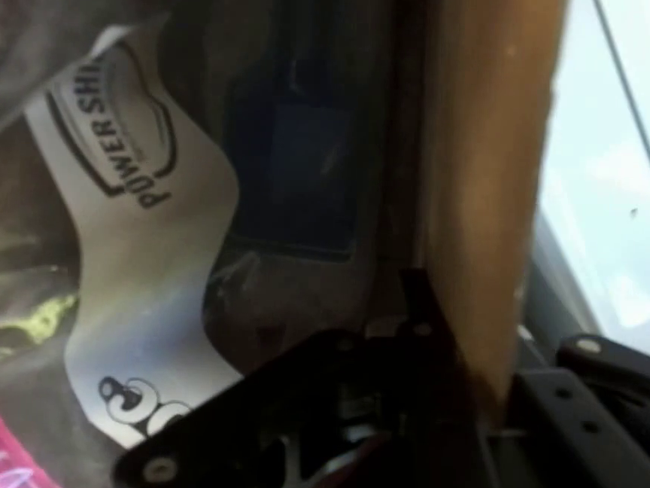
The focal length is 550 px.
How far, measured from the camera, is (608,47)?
0.352 m

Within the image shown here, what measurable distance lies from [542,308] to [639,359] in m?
0.373

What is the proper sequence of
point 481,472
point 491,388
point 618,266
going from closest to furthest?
point 481,472
point 491,388
point 618,266

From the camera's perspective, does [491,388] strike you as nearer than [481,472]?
No

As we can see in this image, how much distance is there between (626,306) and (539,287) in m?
0.065

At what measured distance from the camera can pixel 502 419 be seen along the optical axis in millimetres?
106

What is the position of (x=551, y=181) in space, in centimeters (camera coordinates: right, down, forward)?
(15.9, -4.4, 38.7)

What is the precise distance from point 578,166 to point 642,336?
0.166 metres

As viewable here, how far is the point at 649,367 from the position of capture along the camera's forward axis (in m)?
0.112

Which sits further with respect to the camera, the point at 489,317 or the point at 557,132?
the point at 557,132

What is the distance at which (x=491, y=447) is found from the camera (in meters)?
0.092

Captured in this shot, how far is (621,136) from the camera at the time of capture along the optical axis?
37.7 centimetres

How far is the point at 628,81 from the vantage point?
1.184 ft

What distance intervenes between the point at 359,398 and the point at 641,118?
0.346 metres

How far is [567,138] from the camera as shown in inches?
14.78

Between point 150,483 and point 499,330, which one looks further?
point 499,330

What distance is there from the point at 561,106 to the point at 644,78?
54mm

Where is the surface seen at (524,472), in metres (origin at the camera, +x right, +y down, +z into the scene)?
(0.032, 0.036, 0.087)

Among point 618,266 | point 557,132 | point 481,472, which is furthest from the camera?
point 618,266

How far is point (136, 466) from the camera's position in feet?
0.281

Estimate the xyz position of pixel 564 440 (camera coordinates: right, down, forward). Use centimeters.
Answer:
(3.7, 3.0, 8.5)

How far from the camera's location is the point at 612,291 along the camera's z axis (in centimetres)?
42.9

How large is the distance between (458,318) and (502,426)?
3.1 centimetres
